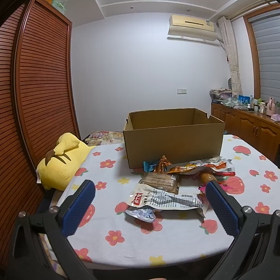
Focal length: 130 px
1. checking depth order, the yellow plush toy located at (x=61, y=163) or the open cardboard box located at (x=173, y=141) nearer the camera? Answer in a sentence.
Of the two, the yellow plush toy located at (x=61, y=163) and the open cardboard box located at (x=173, y=141), the one nearest the camera is the open cardboard box.
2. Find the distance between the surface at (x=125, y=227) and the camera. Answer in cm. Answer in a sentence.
The surface at (x=125, y=227) appears at a camera distance of 21cm.
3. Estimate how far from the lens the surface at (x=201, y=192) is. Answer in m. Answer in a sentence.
Seen from the camera, the surface at (x=201, y=192) lies at a depth of 0.27m.
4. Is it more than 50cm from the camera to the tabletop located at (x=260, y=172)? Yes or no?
no
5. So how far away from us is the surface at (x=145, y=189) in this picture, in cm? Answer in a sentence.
The range from the camera to the surface at (x=145, y=189) is 28cm.
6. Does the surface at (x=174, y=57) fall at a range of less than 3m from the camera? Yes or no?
yes
